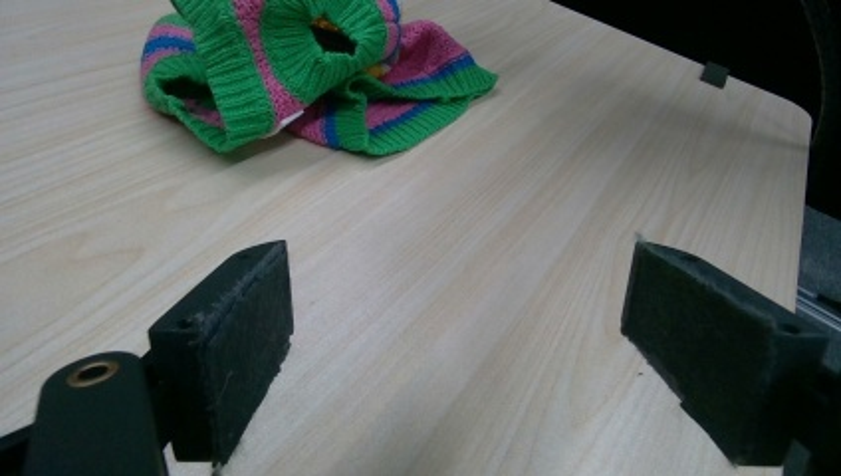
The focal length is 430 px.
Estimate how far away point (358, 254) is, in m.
0.185
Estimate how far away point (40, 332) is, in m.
0.142
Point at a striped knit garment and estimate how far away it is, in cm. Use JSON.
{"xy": [240, 74], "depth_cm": 19.1}
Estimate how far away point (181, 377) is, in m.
0.063
